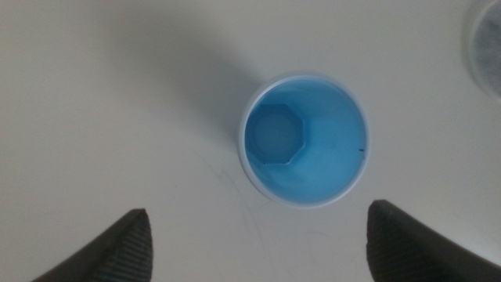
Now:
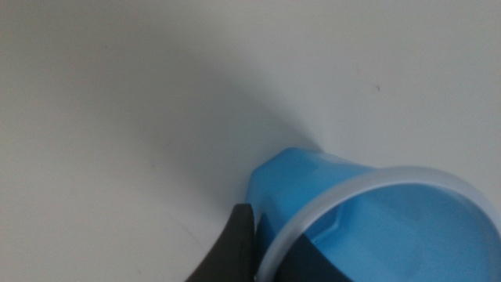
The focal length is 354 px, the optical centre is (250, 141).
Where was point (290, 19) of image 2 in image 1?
[251, 41]
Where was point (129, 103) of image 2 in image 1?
[165, 90]
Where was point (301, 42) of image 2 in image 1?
[259, 53]
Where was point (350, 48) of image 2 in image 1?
[288, 55]
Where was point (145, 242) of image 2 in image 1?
[175, 171]
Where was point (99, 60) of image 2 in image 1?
[149, 68]
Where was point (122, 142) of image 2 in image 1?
[162, 112]
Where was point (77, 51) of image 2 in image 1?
[137, 64]
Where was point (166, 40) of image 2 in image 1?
[184, 56]
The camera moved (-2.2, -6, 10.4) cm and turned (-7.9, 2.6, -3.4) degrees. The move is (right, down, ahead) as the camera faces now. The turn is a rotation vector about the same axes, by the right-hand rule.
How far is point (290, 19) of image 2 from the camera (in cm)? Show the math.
Match in image 1: (251, 41)
Lens distortion: small
Without the rotation = (251, 41) rotated by (7.9, -2.6, 3.4) degrees = (242, -14)
Parallax in x = 242 - 290 = -48 px
Pixels from centre = 242 - 250 = -8 px
Depth = (focal length * move right - pixels from centre * move ahead) / parallax = (354 * (-2.2) - (-8) * 10.4) / (-48) = (-778.8 - (-83.2)) / (-48) = -695.6 / (-48) = 14.5 cm
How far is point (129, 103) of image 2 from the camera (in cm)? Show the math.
Match in image 1: (165, 90)
Lens distortion: small
Without the rotation = (165, 90) rotated by (7.9, -2.6, 3.4) degrees = (150, 32)
Parallax in y = 32 - 103 = -71 px
Pixels from centre = 32 - 141 = -109 px
Depth = (focal length * move down - pixels from centre * move ahead) / parallax = (354 * (-6) - (-109) * 10.4) / (-71) = (-2124 - (-1133.6)) / (-71) = -990.4 / (-71) = 13.9 cm
